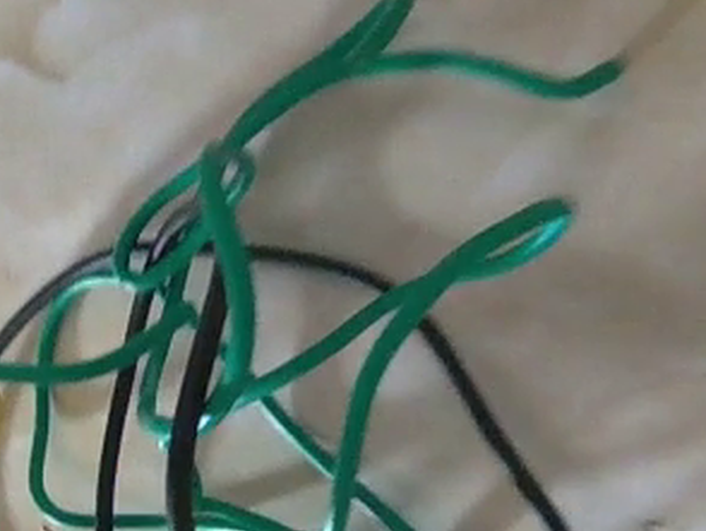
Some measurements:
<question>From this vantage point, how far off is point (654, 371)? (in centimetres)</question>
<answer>14.2</answer>
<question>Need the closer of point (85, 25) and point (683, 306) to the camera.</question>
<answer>point (683, 306)</answer>
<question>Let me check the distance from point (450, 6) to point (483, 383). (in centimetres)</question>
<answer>5.9</answer>
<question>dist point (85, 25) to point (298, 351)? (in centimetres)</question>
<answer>7.5</answer>
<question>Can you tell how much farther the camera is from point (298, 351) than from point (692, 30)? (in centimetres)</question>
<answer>2.5</answer>
